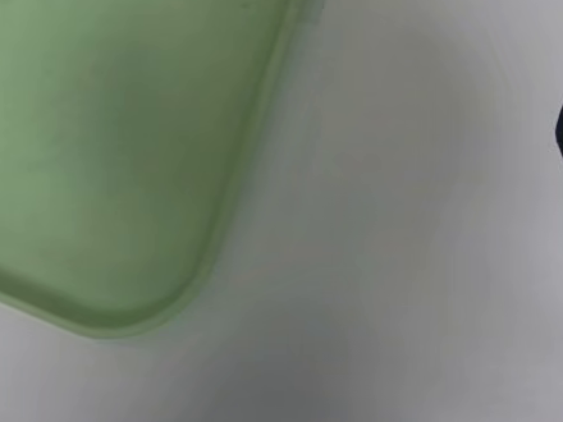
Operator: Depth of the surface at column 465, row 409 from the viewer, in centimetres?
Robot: 23.6
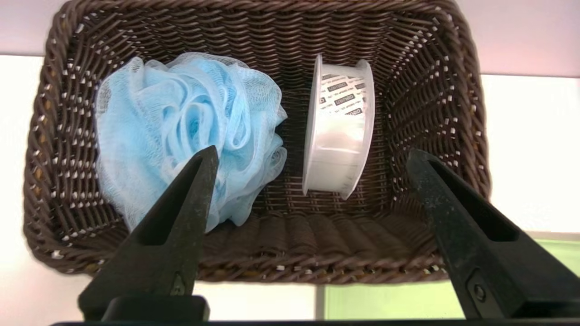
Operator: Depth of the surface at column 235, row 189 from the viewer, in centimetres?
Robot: 18.8
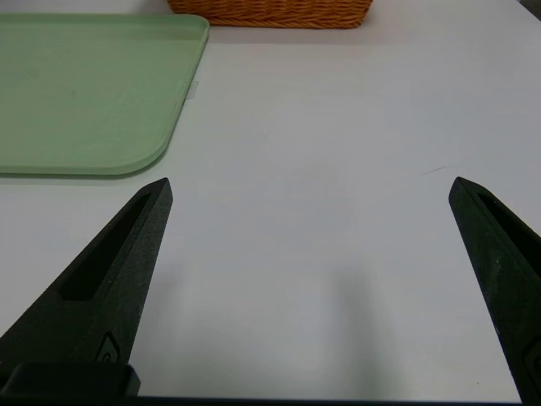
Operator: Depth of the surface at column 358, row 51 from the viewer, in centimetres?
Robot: 38.9
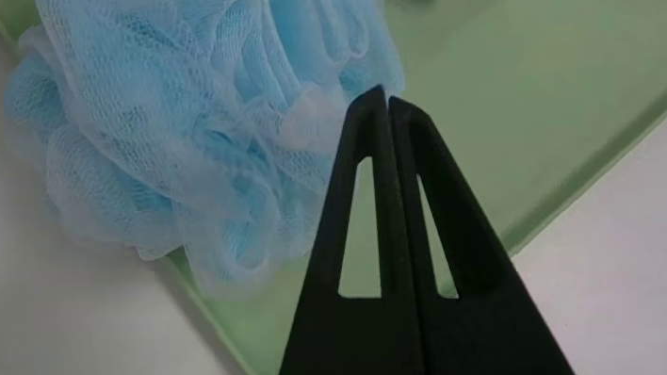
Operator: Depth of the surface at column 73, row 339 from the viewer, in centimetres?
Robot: 25.1
